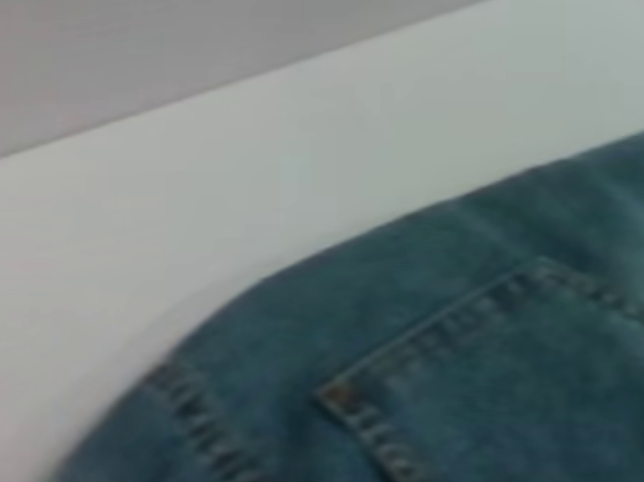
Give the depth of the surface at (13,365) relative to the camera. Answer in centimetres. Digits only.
36.6
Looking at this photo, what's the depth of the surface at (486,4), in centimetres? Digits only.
55.1
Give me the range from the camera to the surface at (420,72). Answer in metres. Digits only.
0.511
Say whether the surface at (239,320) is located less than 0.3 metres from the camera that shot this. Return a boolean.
false
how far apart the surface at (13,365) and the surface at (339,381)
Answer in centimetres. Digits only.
10.7
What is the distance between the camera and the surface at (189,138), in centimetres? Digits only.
44.9
